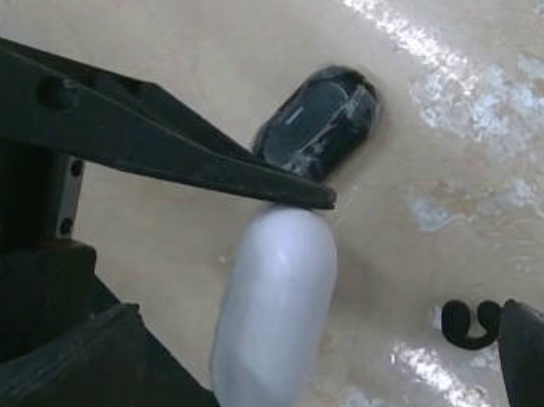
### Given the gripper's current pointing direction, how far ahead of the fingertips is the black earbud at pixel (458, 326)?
roughly 2.6 in

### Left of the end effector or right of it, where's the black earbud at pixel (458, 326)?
right

